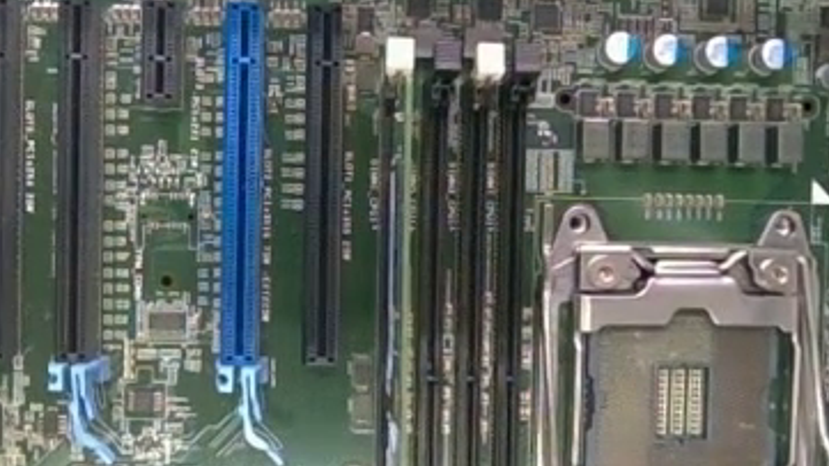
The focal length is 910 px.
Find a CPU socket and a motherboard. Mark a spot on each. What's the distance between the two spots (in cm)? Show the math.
CPU socket: pixel (683, 414), depth ≈ 24.0 cm
Motherboard: pixel (295, 184), depth ≈ 23.6 cm
Difference in the image plane ≈ 11.9 cm
Depth difference = 24.0 - 23.6 = 0.4 cm
Straight-line distance = √(difference in the image plane² + depth difference²) = √(11.9² + 0.4²) = 11.9 cm
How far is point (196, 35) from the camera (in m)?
0.23
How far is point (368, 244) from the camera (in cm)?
23.7
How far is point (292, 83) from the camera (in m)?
0.23
